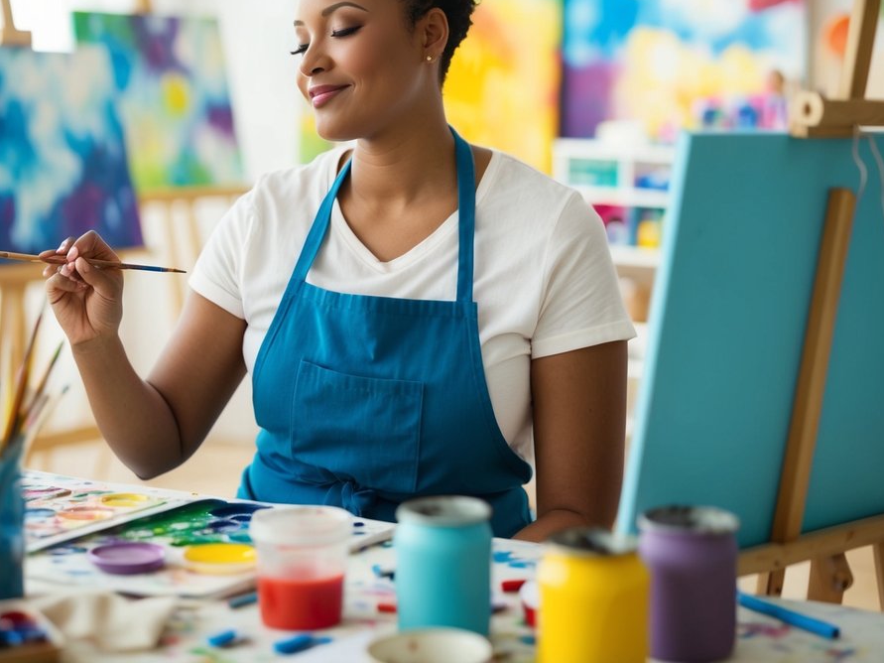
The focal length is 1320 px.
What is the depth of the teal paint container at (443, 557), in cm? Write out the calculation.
Edges: (444, 496), (444, 628)
Real span ≈ 11.5 cm
Span in the image = 628 - 496 = 132 px
Depth = focal length × real span / span in the image = 1320 × 11.5 / 132 = 115.0 cm
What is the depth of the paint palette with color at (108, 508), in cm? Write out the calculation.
Edges: (25, 548), (193, 496)
Real span ≈ 21.4 cm
Span in the image = √((193 - 25)² + (548 - 496)²) = 176 px
Depth = focal length × real span / span in the image = 1320 × 21.4 / 176 = 160.5 cm
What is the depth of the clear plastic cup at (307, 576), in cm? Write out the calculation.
Edges: (300, 505), (300, 631)
Real span ≈ 11.6 cm
Span in the image = 631 - 505 = 126 px
Depth = focal length × real span / span in the image = 1320 × 11.6 / 126 = 121.5 cm
